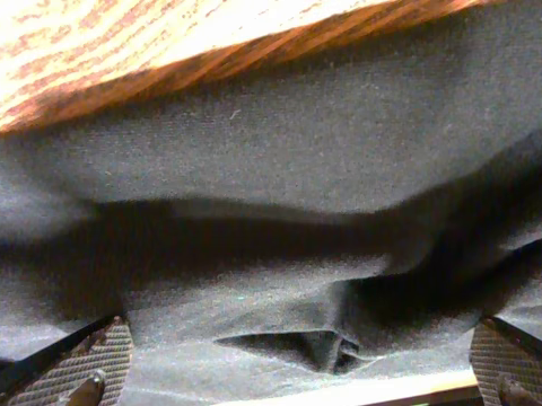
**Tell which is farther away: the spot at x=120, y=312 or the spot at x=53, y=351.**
spot at x=120, y=312

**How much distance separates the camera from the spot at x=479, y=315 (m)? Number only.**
0.093

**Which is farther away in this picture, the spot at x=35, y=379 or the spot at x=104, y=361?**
spot at x=104, y=361

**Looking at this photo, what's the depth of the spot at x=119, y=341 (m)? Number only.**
0.094

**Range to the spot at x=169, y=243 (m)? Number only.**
0.086

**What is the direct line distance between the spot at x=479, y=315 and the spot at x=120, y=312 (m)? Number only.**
0.093

